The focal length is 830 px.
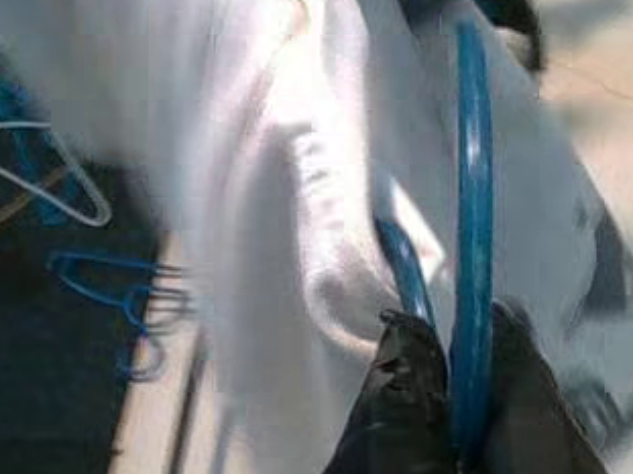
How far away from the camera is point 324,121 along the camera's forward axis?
120 millimetres

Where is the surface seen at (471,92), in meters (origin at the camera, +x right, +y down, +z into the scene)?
(0.017, -0.016, 0.091)

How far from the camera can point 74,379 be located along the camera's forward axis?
1.034 metres

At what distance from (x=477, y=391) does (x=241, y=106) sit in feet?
0.244

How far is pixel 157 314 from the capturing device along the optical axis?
105.8 centimetres

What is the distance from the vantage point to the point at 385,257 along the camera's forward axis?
106 millimetres

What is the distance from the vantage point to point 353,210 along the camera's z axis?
112 mm

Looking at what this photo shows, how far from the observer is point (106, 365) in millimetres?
1034

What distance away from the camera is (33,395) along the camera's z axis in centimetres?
103.2

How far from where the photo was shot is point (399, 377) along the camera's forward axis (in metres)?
0.079

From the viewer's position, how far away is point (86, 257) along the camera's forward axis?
44.27 inches

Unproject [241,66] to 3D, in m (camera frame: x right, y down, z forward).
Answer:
(-0.013, -0.030, 0.146)

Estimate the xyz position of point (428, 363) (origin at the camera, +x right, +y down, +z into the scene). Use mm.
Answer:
(11, 13, 81)
